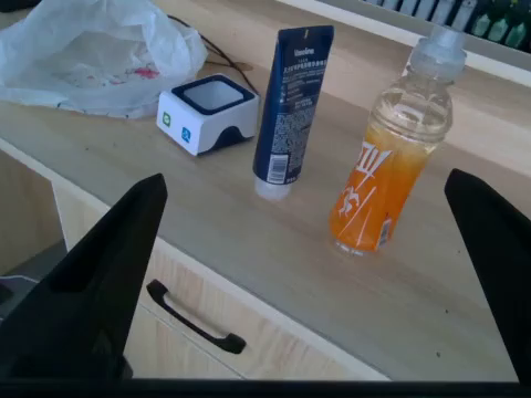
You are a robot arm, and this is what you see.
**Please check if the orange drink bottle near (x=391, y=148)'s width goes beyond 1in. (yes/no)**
yes

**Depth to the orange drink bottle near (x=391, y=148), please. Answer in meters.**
approximately 0.314m

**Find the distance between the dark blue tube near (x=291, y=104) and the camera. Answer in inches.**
approximately 14.4in

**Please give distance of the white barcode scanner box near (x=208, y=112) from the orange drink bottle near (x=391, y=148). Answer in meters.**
approximately 0.254m

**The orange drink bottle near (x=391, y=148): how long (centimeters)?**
approximately 21.9cm

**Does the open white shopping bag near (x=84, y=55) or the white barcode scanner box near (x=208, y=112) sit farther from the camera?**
the open white shopping bag

